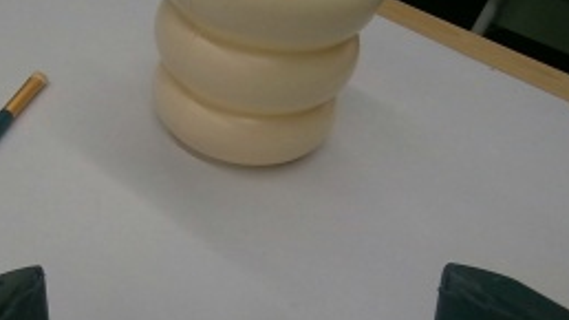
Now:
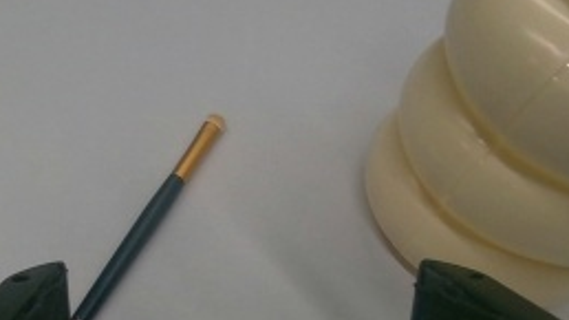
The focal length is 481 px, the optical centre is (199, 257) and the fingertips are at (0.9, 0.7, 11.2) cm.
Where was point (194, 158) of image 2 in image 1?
[22, 99]
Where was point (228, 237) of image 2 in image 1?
[51, 149]
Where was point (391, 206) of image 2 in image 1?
[167, 106]
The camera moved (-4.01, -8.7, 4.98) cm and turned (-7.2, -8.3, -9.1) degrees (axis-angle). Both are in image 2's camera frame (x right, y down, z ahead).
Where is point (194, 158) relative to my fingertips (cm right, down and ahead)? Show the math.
Same point in image 1: (22, 99)
Lens distortion: small
With the camera's turn undone = (22, 99) rotated by (7.2, 8.3, 9.1) degrees = (122, 15)
Disparity in y = 15 - 158 = -143 px
Pixels from centre = 15 - 257 = -242 px
Depth = (focal length * move down - pixels from centre * move ahead) / disparity = (481 * (-8.7) - (-242) * 4.98) / (-143) = (-4184.7 - (-1205.16)) / (-143) = -2979.54 / (-143) = 20.8 cm
Right of the camera = (x - centre x) * depth / focal length = (194 - 199) * 20.8 / 481 = -0.2 cm
Down from the camera = (y - centre y) * depth / focal length = (158 - 257) * 20.8 / 481 = -4.3 cm
Offset = (right, down, depth) - fingertips = (-0.2, -4.3, 20.8) - (0.9, 0.7, 11.2) = (-1.1, -5.0, 9.6) cm
Between the fingers? no
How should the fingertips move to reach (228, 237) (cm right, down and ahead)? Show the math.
Same point in image 1: (51, 149)
Lens distortion: small
With the camera's turn undone = (51, 149) rotated by (7.2, 8.3, 9.1) degrees = (144, 71)
Disparity in y = 71 - 237 = -166 px
Pixels from centre = 71 - 257 = -186 px
Depth = (focal length * move down - pixels from centre * move ahead) / disparity = (481 * (-8.7) - (-186) * 4.98) / (-166) = (-4184.7 - (-926.28)) / (-166) = -3258.42 / (-166) = 19.6 cm
Right of the camera = (x - centre x) * depth / focal length = (228 - 199) * 19.6 / 481 = 1.2 cm
Down from the camera = (y - centre y) * depth / focal length = (237 - 257) * 19.6 / 481 = -0.8 cm
Offset = (right, down, depth) - fingertips = (1.2, -0.8, 19.6) - (0.9, 0.7, 11.2) = (0.3, -1.5, 8.4) cm
Between the fingers? no
